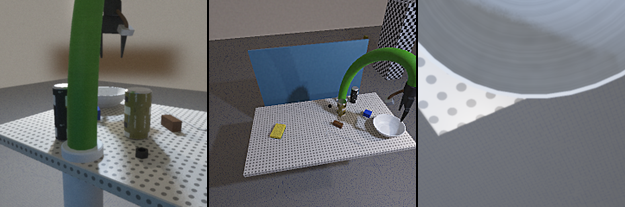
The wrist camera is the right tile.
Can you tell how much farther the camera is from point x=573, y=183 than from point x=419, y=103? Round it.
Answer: Around 3 feet, I think.
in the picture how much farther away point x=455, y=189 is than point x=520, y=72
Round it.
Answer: My estimate is 3 feet.
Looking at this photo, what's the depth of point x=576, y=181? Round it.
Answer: It's about 4 feet away.
